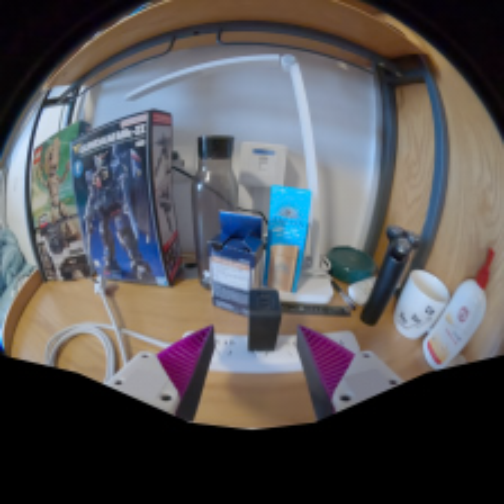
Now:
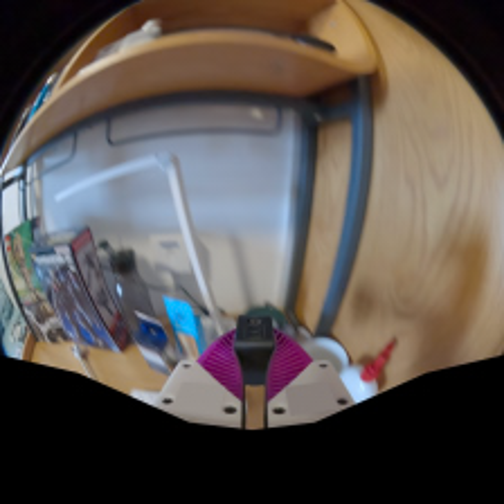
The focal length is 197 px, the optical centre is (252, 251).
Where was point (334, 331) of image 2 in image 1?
[428, 265]
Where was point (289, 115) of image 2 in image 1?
[369, 72]
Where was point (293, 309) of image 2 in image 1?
[373, 255]
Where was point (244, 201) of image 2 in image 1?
[336, 131]
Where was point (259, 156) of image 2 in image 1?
[349, 96]
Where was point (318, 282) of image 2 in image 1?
[407, 218]
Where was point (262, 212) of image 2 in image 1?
[352, 145]
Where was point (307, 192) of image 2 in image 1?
[392, 133]
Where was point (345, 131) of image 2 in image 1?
[418, 88]
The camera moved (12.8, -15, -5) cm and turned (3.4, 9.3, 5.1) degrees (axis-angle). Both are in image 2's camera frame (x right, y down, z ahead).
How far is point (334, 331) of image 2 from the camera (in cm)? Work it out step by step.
Match in image 1: (428, 265)
Lens distortion: too large to triangulate
Depth by eye ~ 36.3 cm
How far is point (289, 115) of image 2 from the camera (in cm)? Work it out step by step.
Match in image 1: (369, 72)
Lens distortion: too large to triangulate
Depth by eye ~ 37.8 cm
